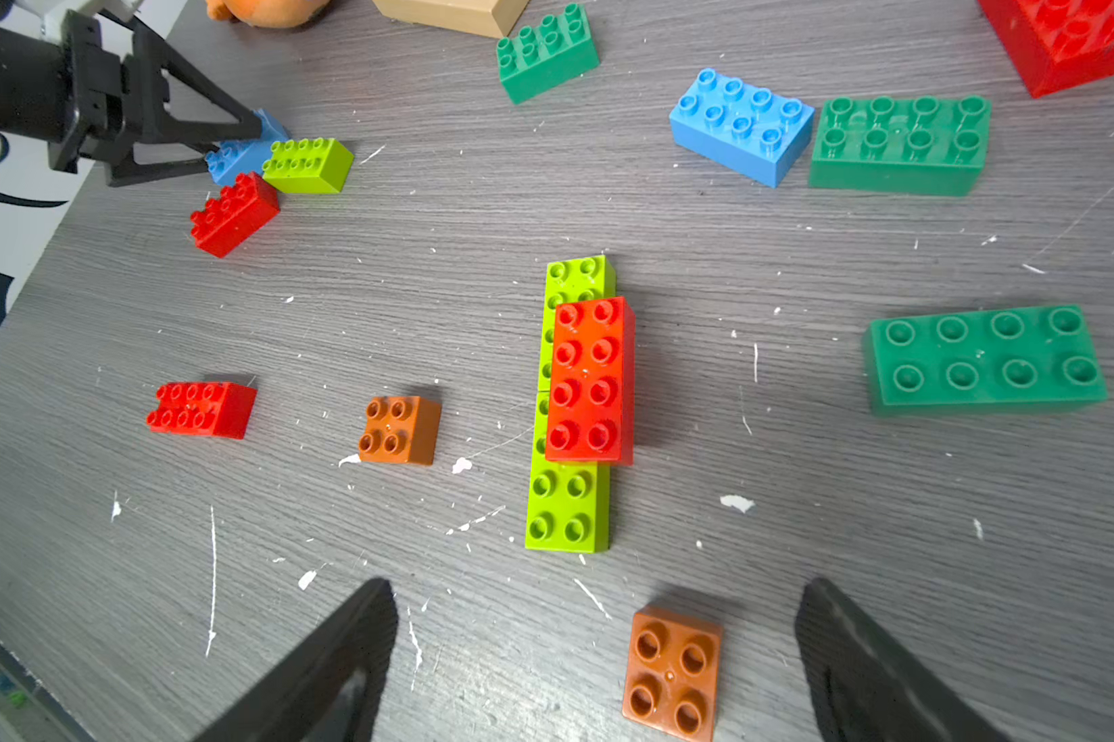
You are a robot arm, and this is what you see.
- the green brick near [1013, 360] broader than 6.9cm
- nope
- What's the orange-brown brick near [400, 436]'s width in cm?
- 3.7cm
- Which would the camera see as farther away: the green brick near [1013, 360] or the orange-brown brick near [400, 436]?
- the orange-brown brick
